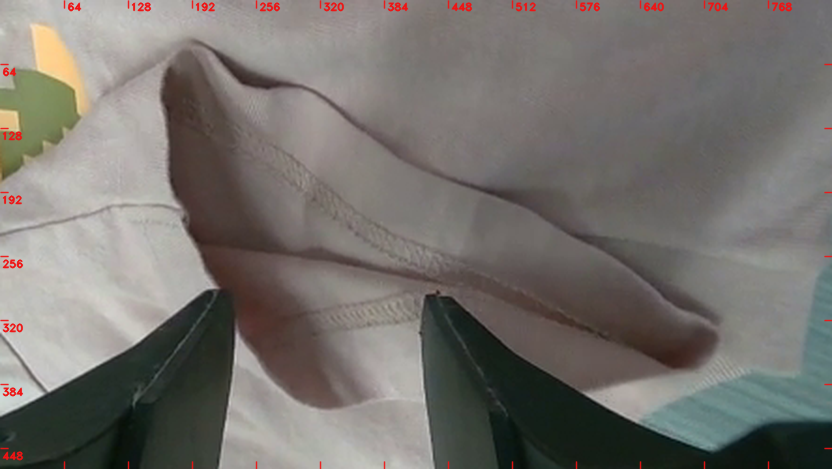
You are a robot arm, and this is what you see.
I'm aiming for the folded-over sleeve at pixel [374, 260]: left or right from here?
right
